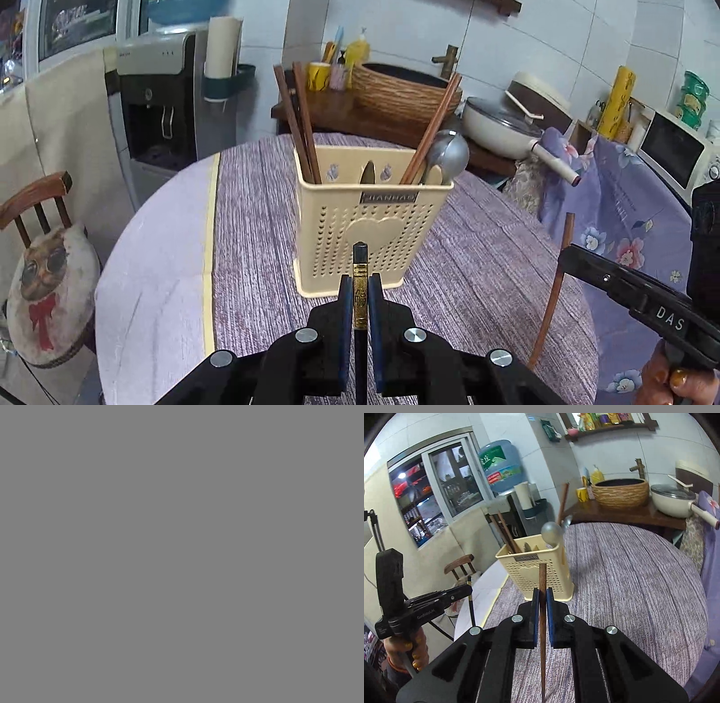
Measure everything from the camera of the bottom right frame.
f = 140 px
The depth of the metal spoon at pixel (552, 534) is 22.4 centimetres.
The width of the metal spoon at pixel (552, 534) is 3.6 centimetres.
Taking depth into account, the purple striped cloth at pixel (630, 580) and the metal spoon at pixel (552, 534) are 23.8 centimetres apart.
